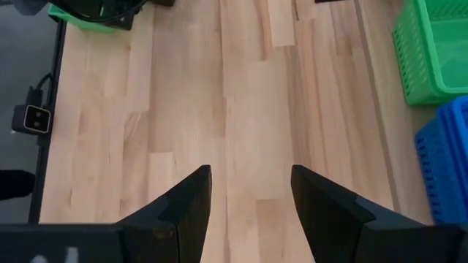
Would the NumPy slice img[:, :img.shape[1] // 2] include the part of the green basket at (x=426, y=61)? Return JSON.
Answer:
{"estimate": "no"}
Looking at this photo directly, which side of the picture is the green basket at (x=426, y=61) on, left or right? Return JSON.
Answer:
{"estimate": "right"}
